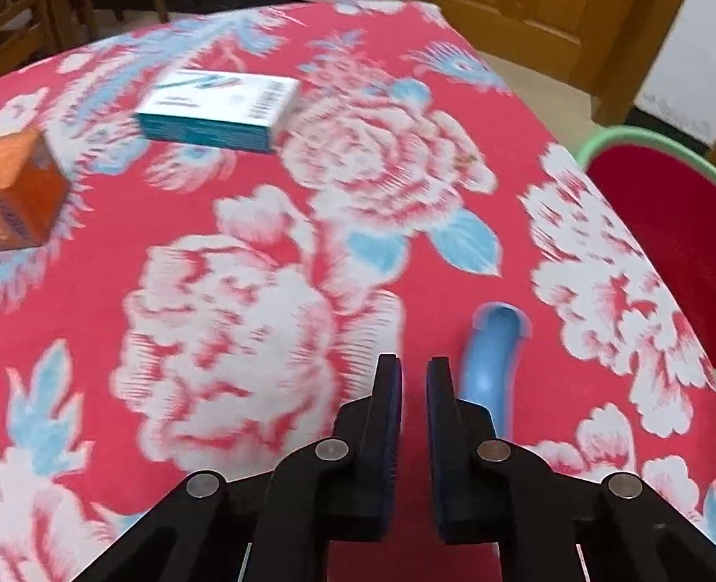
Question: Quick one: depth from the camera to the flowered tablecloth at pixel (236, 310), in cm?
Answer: About 16.8cm

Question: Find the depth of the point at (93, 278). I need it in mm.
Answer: About 171mm

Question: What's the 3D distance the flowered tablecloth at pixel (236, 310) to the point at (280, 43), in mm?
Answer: About 235mm

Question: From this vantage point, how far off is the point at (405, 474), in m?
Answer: About 0.138m

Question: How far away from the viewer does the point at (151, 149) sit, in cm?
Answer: About 21.6cm

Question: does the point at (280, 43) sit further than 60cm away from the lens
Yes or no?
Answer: No

